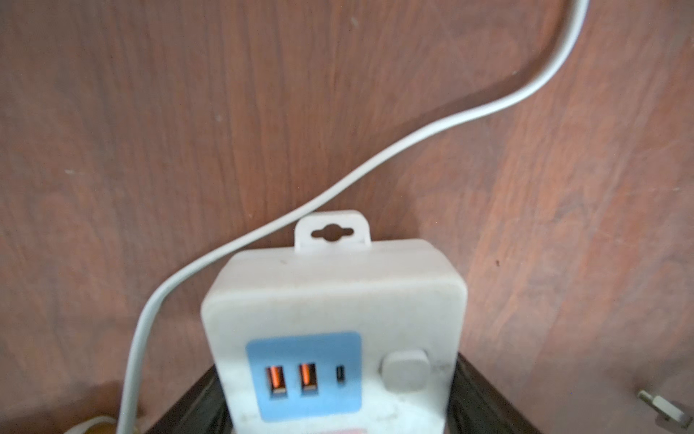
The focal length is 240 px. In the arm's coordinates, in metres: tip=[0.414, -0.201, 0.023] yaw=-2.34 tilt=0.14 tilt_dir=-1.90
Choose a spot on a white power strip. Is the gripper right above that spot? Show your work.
White power strip: at (333, 323)
Going straight down, the gripper lands at: (344, 355)
Offset right in the image ≈ -0.004 m
Offset up in the image ≈ 0.030 m
Image right, in the arm's axes = (cos(yaw), sin(yaw)) = (cos(-2.34), sin(-2.34)) = (-0.696, -0.718)
Image up, in the arm's axes = (-sin(yaw), cos(yaw)) = (0.718, -0.696)
Move = offset right × image right + offset up × image up = -0.004 × (-0.696, -0.718) + 0.030 × (0.718, -0.696) = (0.024, -0.018) m
New position = tip + move = (0.414, -0.201) + (0.024, -0.018) = (0.438, -0.219) m
Distance to move = √(0.024² + (-0.018)²) = 0.030 m
Lined up (within 0.02 m)? 0.030 ≥ 0.02, so no
